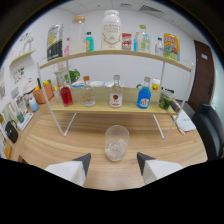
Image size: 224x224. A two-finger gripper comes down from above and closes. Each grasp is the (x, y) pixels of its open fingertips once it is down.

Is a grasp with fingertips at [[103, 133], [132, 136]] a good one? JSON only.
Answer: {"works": true}

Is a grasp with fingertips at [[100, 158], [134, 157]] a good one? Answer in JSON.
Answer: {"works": false, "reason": "misses"}

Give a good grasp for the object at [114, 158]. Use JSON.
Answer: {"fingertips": [[102, 138], [131, 139]]}

